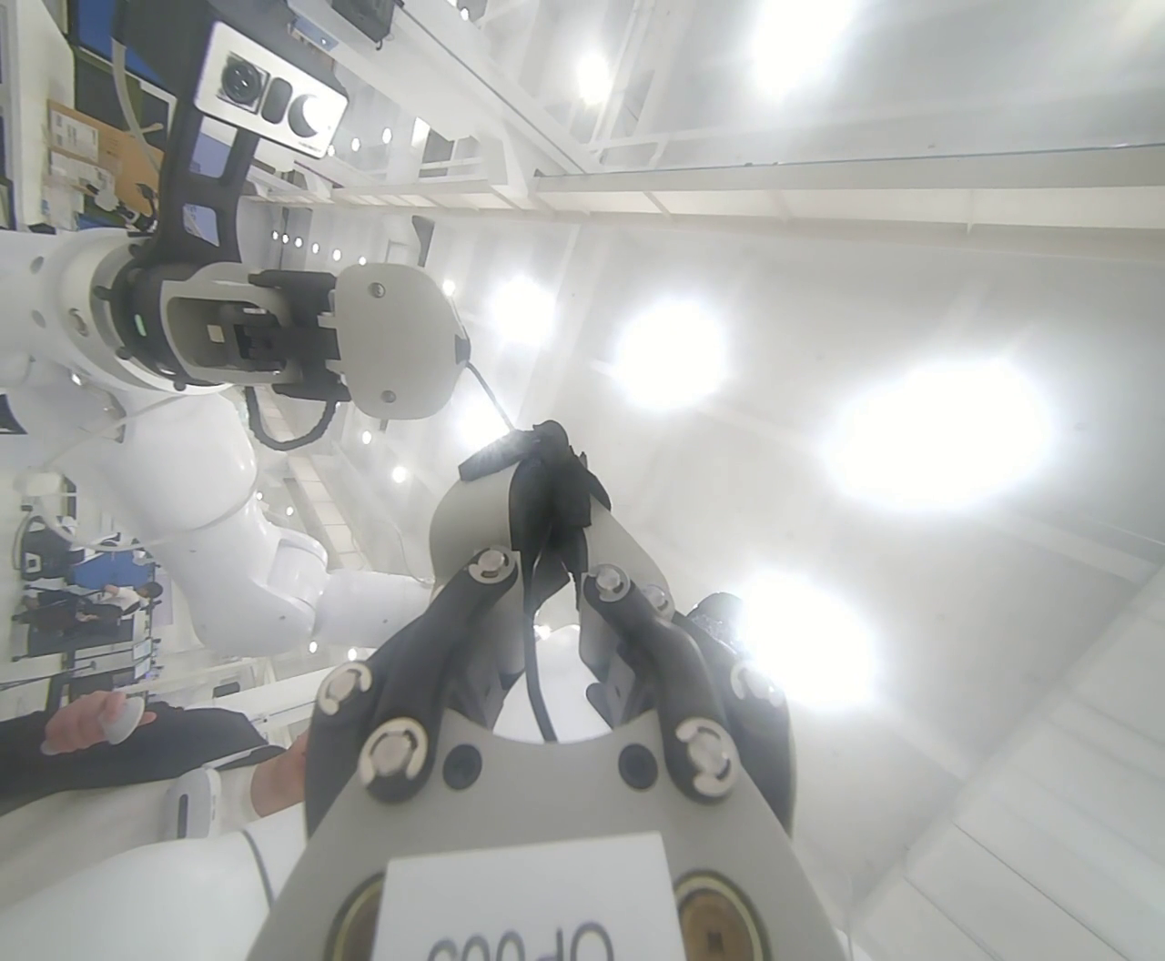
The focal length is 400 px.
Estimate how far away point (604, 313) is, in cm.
507.4
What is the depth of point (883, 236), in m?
3.624
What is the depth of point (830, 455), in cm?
393.1
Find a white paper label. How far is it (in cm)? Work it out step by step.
Location: (601, 899)
Opposite edges: (383, 897), (673, 897)
Apparent span = 673 − 383 = 290 px
Physical span ≈ 3.5 cm
Depth = focal length × physical span / apparent span = 400 × 3.5 / 290 = 4.8 cm
